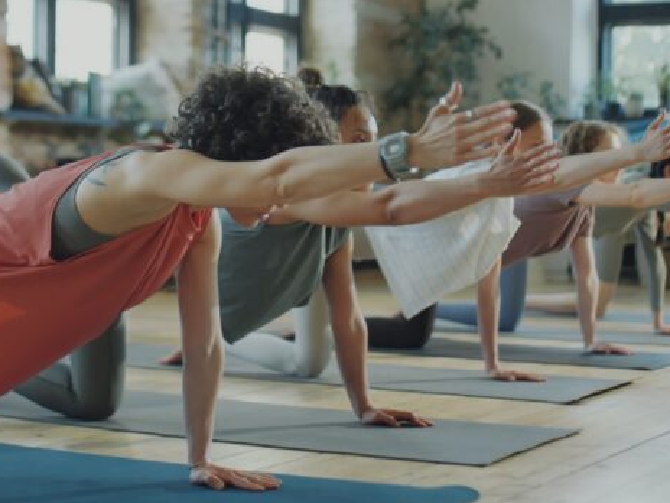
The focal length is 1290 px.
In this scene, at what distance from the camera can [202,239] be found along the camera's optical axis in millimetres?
2417

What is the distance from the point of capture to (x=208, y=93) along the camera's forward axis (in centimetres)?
219

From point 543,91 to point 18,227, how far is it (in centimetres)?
737

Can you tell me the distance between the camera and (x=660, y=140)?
2.99 metres

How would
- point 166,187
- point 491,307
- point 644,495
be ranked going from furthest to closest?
point 491,307, point 644,495, point 166,187

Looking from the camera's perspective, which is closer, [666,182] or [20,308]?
[20,308]

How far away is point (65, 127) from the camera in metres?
7.16

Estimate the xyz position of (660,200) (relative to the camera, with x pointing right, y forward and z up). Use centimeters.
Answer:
(100, 403, 16)

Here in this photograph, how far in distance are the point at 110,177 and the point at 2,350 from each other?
417mm

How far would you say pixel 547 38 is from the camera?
9512 millimetres

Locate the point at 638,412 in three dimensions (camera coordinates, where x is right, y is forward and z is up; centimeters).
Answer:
(82, 351, -43)

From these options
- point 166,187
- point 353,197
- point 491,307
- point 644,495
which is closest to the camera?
point 166,187

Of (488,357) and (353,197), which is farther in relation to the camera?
(488,357)

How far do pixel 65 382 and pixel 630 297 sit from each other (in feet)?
17.0

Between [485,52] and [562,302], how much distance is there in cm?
360

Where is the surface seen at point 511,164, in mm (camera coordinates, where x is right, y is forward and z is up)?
(281, 2071, 139)

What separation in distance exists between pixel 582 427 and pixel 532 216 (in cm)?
155

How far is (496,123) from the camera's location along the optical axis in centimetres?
181

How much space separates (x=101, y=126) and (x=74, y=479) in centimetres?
499

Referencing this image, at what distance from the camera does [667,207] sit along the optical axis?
5.31 m

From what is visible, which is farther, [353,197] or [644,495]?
[353,197]

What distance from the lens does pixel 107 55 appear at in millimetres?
7907

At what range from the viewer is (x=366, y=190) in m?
3.22
